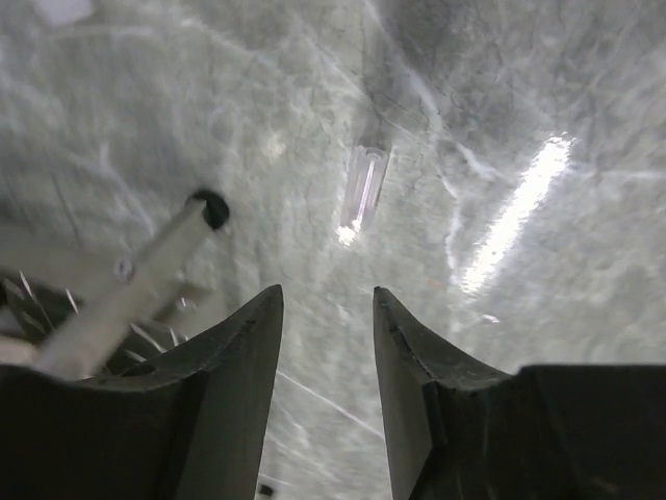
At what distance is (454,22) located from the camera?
142 mm

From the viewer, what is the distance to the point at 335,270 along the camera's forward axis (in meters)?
0.230

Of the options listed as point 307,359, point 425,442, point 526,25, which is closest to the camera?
point 425,442

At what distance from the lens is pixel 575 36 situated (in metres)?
0.136

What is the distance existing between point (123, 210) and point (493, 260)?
0.698ft

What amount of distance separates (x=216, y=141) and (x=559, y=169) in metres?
0.153

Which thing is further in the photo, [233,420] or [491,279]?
[491,279]

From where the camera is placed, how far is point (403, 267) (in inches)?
8.47

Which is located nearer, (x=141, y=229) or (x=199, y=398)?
(x=199, y=398)

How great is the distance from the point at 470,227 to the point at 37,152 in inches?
9.63

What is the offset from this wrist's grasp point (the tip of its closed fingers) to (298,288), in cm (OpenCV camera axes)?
(-2.0, 0.6, 9.7)

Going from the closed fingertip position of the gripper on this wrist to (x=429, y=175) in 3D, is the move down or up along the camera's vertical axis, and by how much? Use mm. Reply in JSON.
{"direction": "up", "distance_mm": 50}

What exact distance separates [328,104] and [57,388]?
15.4 centimetres

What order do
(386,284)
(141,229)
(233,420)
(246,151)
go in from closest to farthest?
(233,420) < (246,151) < (386,284) < (141,229)

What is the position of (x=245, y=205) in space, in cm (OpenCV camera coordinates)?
(-5.1, -2.2, 21.8)

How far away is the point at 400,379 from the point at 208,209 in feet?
0.531

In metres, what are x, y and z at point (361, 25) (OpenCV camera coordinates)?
(0.008, -0.082, 0.151)

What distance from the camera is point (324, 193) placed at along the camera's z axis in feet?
0.656

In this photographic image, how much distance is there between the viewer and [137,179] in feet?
0.745

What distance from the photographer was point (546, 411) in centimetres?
3.3

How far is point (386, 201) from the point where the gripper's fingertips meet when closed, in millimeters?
66

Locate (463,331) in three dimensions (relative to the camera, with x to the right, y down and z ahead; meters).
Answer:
(0.070, 0.048, 0.232)

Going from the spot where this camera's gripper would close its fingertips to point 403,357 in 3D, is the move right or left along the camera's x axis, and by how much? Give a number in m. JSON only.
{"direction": "right", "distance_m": 0.018}

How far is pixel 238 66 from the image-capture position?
0.566 feet

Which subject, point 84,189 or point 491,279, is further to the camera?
point 84,189

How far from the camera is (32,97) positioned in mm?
211

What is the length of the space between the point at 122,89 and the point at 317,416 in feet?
0.882
